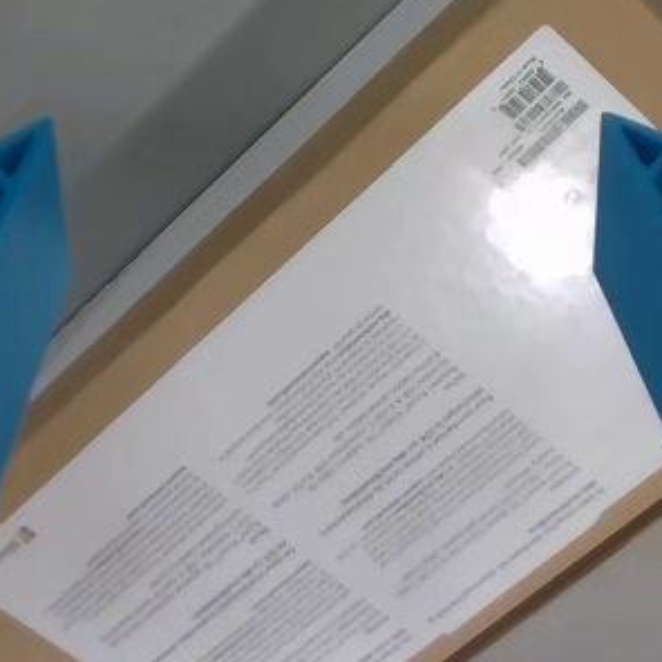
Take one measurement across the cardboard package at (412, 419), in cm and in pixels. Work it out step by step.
Physical span ≈ 15.3 cm
Edge pixels: (213, 233), (568, 566)
Span in pixels = √((568 − 213)² + (566 − 233)²) = 487 px
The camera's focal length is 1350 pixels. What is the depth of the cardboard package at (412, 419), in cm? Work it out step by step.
Depth = focal length × physical span ÷ span in pixels = 1350 × 15.3 ÷ 487 = 42.4 cm
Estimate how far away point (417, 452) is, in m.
0.398
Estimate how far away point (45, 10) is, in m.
0.403
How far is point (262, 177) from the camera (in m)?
0.392
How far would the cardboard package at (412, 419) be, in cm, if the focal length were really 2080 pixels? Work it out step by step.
Depth = focal length × physical span ÷ span in pixels = 2080 × 15.3 ÷ 487 = 65.3 cm
